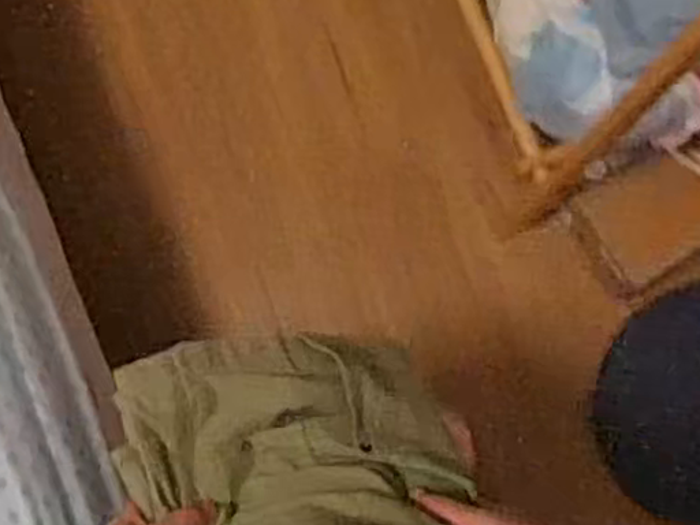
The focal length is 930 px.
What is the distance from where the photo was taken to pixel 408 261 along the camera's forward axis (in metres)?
1.46

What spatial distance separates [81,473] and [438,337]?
675 millimetres

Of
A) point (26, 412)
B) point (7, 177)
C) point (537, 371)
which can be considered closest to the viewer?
point (26, 412)

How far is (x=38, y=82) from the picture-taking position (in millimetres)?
1595

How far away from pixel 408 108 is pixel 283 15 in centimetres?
26.0

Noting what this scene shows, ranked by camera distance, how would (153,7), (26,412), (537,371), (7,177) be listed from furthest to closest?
1. (153,7)
2. (537,371)
3. (7,177)
4. (26,412)

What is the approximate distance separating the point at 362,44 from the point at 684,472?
2.728ft

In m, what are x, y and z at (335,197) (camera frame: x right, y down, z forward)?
(-0.024, -0.099, 1.491)

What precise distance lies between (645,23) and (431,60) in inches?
16.41

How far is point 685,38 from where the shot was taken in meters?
0.83

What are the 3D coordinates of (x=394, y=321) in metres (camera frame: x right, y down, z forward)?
(0.068, 0.096, 1.460)

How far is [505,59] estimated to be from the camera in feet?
4.18

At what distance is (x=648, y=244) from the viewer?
1413 mm

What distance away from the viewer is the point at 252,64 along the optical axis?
1.52 metres

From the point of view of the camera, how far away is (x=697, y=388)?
1436mm

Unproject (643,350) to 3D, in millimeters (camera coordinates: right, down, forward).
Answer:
(453, 141, 1469)

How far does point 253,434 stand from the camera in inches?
24.87

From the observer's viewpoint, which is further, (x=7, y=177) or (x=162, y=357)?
(x=7, y=177)

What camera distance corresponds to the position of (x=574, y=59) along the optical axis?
3.925ft

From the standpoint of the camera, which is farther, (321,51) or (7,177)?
(321,51)

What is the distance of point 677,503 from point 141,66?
1.09m

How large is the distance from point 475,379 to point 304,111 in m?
0.50
